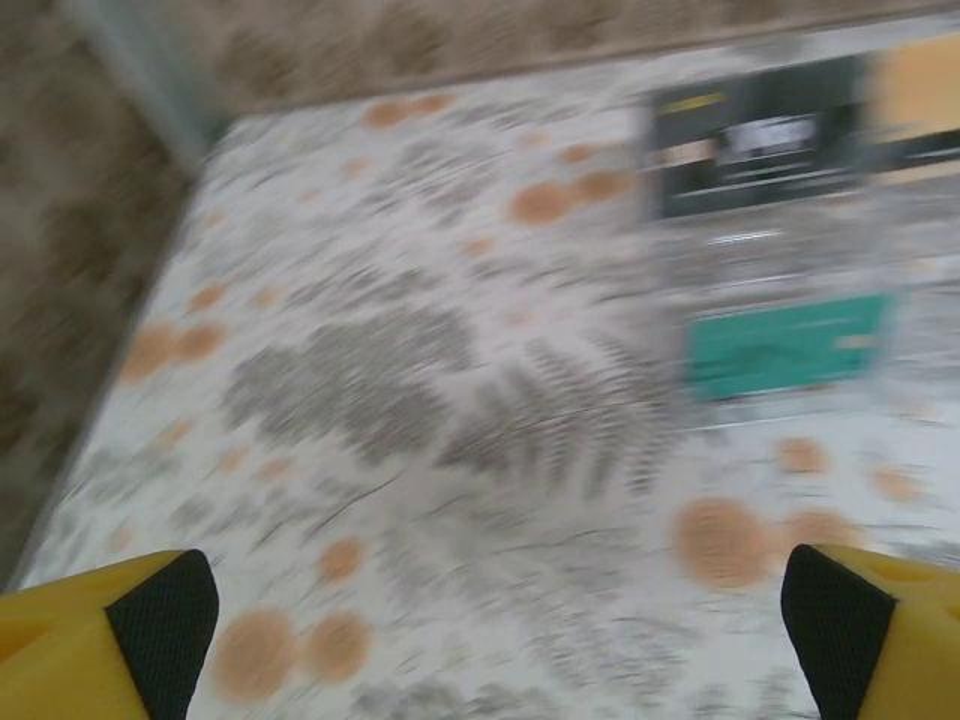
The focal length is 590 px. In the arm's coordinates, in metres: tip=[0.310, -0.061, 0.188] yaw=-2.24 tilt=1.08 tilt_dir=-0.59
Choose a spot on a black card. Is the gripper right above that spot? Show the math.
Black card: at (771, 135)
Where the gripper would land: (564, 696)
Gap right in the image: about 0.114 m
Gap up in the image: about 0.198 m
Image right, in the arm's axes = (cos(yaw), sin(yaw)) = (cos(-2.24), sin(-2.24)) = (-0.620, -0.784)
Image up, in the arm's axes = (-sin(yaw), cos(yaw)) = (0.784, -0.620)
Move = gap right * image right + gap up * image up = 0.114 * (-0.620, -0.784) + 0.198 * (0.784, -0.620) = (0.085, -0.212) m
New position = tip + move = (0.310, -0.061) + (0.085, -0.212) = (0.395, -0.273) m
Length of the move = sqrt(0.085^2 + (-0.212)^2) = 0.228 m
Lined up (within 0.02 m)? 0.228 >= 0.02, so no
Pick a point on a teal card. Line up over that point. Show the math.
Teal card: at (771, 348)
Where the gripper would land: (564, 696)
Gap right in the image: about 0.107 m
Gap up in the image: about 0.131 m
Image right, in the arm's axes = (cos(yaw), sin(yaw)) = (cos(-2.24), sin(-2.24)) = (-0.620, -0.784)
Image up, in the arm's axes = (-sin(yaw), cos(yaw)) = (0.784, -0.620)
Move = gap right * image right + gap up * image up = 0.107 * (-0.620, -0.784) + 0.131 * (0.784, -0.620) = (0.036, -0.165) m
New position = tip + move = (0.310, -0.061) + (0.036, -0.165) = (0.346, -0.226) m
Length of the move = sqrt(0.036^2 + (-0.165)^2) = 0.169 m
Lined up to begin with (within 0.02 m)? 0.169 >= 0.02, so no
